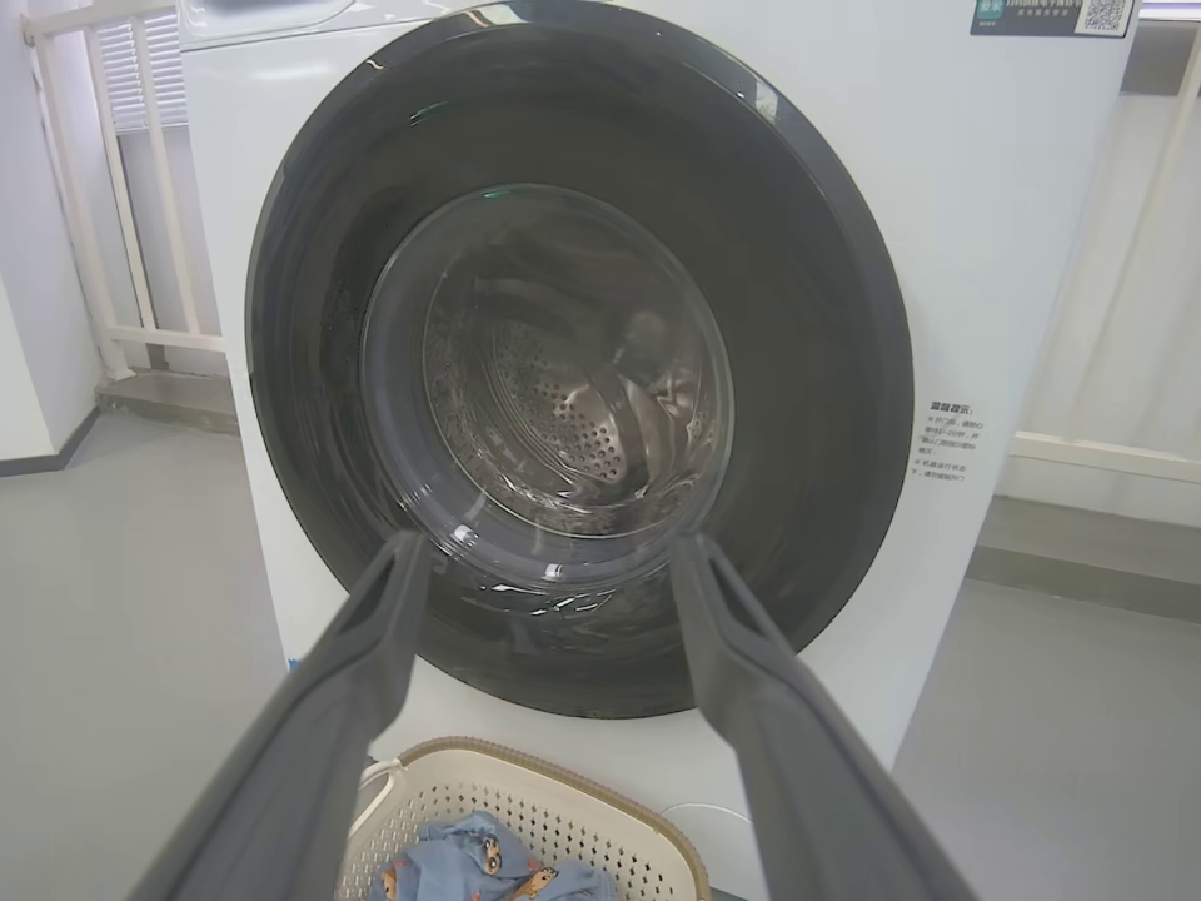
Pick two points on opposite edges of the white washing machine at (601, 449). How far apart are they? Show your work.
Actual size ~ 58.4 cm
Edge pixels: (245, 449), (1005, 449)
Size in pixels = 1005 - 245 = 760 px
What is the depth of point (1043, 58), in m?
0.273
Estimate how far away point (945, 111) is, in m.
0.296
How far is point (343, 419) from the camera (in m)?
0.512
